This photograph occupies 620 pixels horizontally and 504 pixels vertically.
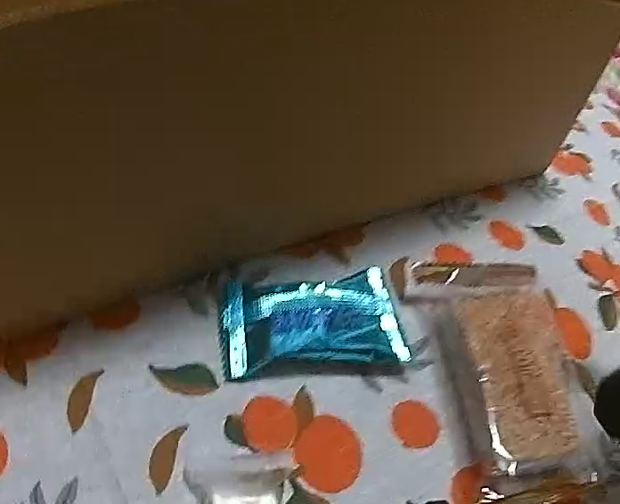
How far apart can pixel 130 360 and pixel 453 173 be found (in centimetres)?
16.8

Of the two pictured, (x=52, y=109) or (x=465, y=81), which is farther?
(x=465, y=81)

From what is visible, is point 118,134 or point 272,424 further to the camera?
point 272,424

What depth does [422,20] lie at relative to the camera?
0.526ft

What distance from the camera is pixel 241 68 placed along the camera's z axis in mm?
141

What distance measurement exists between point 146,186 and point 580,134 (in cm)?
34.0

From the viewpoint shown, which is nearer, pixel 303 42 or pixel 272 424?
pixel 303 42

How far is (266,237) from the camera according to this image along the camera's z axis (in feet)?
0.709

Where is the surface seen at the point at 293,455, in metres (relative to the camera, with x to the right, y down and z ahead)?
(-0.004, 0.068, 0.175)

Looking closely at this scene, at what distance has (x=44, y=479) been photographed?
15.0 centimetres

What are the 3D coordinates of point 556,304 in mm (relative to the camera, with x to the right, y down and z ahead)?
(122, 20, 250)

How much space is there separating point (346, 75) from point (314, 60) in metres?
0.015

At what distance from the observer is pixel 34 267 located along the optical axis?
157mm

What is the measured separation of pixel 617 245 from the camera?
0.296 meters

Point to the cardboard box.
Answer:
(234, 121)

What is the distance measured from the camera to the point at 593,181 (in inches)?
13.16

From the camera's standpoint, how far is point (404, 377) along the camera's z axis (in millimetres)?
205

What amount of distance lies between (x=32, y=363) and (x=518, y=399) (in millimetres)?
179
